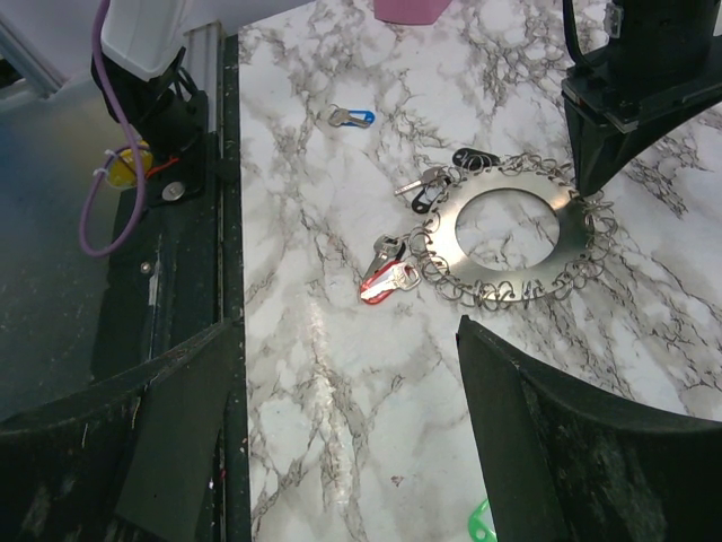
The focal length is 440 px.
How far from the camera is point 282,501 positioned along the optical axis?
1.023ft

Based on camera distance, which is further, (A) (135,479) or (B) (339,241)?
(B) (339,241)

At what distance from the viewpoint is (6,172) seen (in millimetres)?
628

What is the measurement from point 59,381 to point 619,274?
1.640 feet

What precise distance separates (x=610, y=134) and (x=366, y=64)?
35.4cm

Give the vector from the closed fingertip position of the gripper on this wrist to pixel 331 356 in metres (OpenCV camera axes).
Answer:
(-0.021, 0.048, 0.213)

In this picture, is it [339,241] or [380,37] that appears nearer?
[339,241]

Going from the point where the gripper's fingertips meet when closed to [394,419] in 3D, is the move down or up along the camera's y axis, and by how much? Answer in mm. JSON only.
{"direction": "down", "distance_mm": 87}

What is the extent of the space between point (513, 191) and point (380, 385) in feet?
0.70

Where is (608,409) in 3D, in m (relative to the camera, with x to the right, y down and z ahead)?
(0.042, 0.023, 0.075)

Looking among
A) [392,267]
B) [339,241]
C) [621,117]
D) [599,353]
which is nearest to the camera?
[621,117]

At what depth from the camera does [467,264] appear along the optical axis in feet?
1.23

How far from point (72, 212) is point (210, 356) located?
0.53 meters

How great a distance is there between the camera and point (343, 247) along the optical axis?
417 millimetres

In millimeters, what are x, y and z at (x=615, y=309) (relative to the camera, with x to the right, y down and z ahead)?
(187, 27, 327)

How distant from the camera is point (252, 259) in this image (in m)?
0.43

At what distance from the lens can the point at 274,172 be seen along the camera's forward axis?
494 mm

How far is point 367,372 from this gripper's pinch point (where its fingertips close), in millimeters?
207

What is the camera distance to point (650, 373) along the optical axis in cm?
29.9

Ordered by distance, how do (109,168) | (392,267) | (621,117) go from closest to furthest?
(621,117)
(392,267)
(109,168)

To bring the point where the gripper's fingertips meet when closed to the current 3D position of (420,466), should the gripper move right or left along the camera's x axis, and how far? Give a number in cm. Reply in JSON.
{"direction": "right", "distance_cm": 4.5}

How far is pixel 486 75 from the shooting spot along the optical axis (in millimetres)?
496

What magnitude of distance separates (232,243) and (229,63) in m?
0.34

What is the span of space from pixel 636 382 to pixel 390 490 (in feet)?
0.60

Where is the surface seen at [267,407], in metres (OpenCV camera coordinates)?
(-0.076, 0.106, 0.352)

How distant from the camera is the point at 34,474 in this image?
5.8 cm

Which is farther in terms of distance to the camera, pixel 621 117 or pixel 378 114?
pixel 378 114
